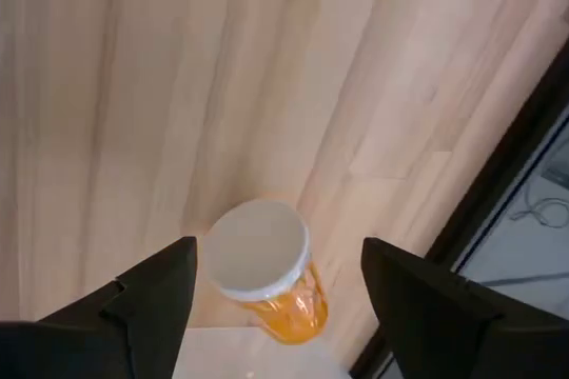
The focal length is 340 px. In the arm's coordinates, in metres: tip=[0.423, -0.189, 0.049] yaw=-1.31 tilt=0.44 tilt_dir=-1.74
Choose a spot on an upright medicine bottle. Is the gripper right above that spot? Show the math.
Upright medicine bottle: at (263, 267)
Going straight down, the gripper lands at: (233, 184)
Error right in the image: about -0.003 m
Error up in the image: about -0.014 m
Image right, in the arm's axes = (cos(yaw), sin(yaw)) = (cos(-1.31), sin(-1.31)) = (0.258, -0.966)
Image up, in the arm's axes = (-sin(yaw), cos(yaw)) = (0.966, 0.258)
Move = error right * image right + error up * image up = -0.003 * (0.258, -0.966) + (-0.014) * (0.966, 0.258) = (-0.014, -0.001) m
New position = tip + move = (0.423, -0.189) + (-0.014, -0.001) = (0.409, -0.190) m
Distance to move = sqrt((-0.014)^2 + (-0.001)^2) = 0.014 m
Lined up (within 0.02 m)? 0.014 < 0.02, so yes
